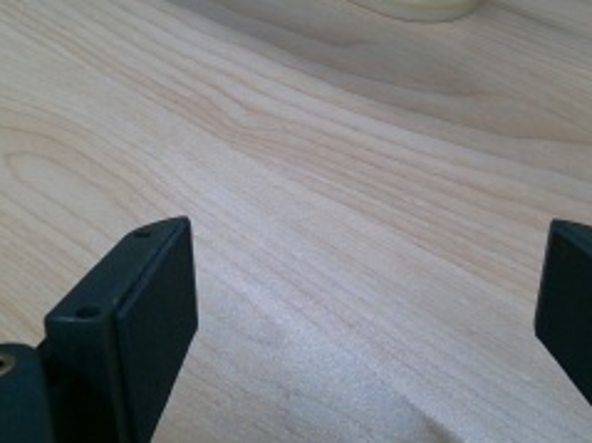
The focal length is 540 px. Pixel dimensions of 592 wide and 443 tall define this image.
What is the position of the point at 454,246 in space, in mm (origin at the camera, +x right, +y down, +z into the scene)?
(46, 7, 152)

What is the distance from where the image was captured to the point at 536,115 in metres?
0.19

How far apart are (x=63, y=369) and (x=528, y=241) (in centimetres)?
13.1

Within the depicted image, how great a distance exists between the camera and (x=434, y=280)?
0.473 ft

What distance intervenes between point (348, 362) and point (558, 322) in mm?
51

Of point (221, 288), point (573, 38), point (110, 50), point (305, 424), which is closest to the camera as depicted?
point (305, 424)

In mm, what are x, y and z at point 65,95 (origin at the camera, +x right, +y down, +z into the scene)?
(-78, -43, 188)

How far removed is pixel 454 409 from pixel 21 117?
0.519ft

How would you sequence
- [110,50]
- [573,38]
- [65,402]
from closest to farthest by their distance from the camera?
[65,402] < [110,50] < [573,38]

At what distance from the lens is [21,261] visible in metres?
0.14

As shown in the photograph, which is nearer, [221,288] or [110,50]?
[221,288]

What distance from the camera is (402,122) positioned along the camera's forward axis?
0.613 feet

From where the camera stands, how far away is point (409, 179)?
0.17 meters

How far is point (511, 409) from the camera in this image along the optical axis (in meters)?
0.12

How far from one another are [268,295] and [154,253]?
2.24 inches

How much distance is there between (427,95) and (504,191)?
0.168ft

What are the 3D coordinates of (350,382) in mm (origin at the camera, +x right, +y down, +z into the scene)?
(13, 38, 124)

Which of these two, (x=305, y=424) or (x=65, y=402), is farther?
(x=305, y=424)

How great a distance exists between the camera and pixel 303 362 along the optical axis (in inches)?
5.01

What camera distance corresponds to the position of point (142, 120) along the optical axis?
18.1 centimetres

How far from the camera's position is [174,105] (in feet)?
0.61

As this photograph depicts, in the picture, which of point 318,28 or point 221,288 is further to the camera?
point 318,28
